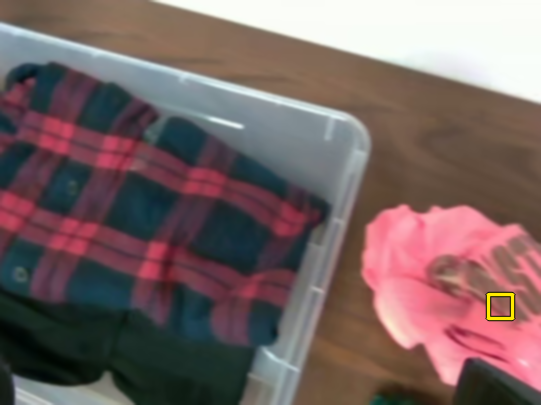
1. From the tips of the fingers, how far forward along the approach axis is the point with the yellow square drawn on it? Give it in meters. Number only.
0.221
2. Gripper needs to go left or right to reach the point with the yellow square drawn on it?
right
